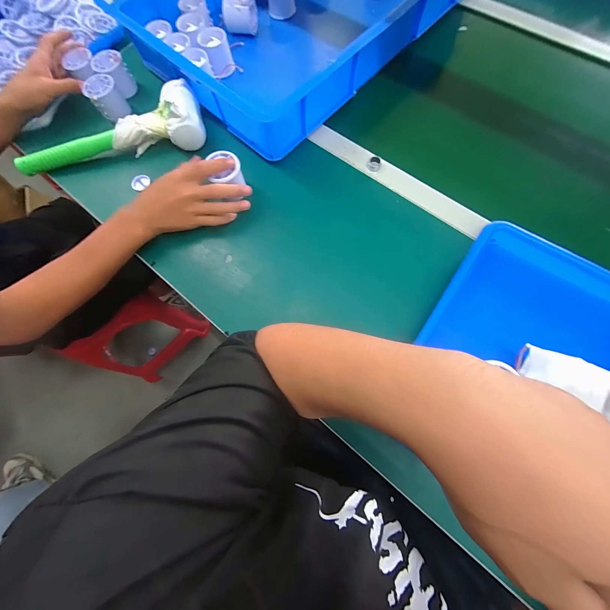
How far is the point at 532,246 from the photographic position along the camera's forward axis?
1.220ft

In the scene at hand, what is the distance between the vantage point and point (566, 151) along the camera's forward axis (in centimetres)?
40.7

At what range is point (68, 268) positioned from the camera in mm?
382

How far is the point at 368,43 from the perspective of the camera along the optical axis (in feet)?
1.356

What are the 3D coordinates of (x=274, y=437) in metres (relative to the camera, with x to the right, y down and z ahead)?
(-0.025, 0.106, 0.214)

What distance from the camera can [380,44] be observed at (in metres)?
0.446

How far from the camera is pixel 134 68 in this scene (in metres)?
0.524

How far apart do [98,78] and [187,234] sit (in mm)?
330

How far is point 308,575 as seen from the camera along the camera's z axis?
0.188 meters

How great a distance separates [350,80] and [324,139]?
10.1cm

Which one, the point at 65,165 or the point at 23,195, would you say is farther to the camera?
the point at 23,195

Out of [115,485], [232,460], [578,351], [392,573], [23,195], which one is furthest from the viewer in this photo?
[23,195]

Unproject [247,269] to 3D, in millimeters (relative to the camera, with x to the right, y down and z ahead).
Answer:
(-90, -55, 418)

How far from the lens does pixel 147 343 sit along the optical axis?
1212mm

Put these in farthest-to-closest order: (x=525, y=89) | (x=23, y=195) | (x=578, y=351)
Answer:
1. (x=23, y=195)
2. (x=525, y=89)
3. (x=578, y=351)

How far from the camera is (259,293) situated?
408 mm

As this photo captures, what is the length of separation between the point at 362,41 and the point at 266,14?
0.289 meters

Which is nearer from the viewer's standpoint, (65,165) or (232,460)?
(232,460)

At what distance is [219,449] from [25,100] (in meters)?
0.696

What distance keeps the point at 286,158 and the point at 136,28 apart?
337 mm

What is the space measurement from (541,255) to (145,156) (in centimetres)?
66.8

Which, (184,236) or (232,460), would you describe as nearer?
(232,460)

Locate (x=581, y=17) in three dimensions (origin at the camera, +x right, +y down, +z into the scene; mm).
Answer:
(574, -597, 554)
